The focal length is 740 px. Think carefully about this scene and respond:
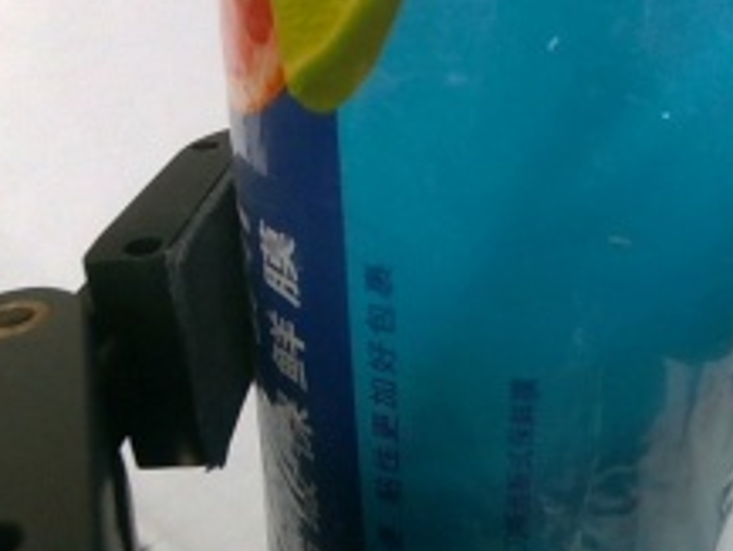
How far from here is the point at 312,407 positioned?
0.080m

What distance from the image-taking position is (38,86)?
273 millimetres

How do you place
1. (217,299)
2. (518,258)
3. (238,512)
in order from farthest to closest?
(238,512)
(217,299)
(518,258)

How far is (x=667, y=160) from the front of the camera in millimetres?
62

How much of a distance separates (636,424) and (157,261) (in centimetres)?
5.2

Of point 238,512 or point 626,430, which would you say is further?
point 238,512

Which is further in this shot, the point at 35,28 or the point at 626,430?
the point at 35,28

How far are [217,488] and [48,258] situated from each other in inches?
3.94

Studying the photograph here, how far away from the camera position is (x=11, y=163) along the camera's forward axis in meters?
0.274

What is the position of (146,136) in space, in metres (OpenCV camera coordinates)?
(-0.077, -0.049, 0.269)

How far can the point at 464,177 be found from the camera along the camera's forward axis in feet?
0.207

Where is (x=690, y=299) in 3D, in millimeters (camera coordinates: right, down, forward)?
(32, 2, 69)

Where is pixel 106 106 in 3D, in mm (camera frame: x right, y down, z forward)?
(-91, -60, 270)

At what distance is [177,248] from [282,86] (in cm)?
2.3

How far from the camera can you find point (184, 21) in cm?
26.7

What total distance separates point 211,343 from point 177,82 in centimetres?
20.1

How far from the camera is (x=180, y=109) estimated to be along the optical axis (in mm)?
267

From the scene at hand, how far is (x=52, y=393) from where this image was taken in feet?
0.224

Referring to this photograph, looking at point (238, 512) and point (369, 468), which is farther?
point (238, 512)

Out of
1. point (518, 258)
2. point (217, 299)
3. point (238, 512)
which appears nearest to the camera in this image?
point (518, 258)

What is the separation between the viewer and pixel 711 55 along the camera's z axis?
58mm

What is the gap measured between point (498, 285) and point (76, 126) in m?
0.240

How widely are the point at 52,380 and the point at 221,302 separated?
0.078ft
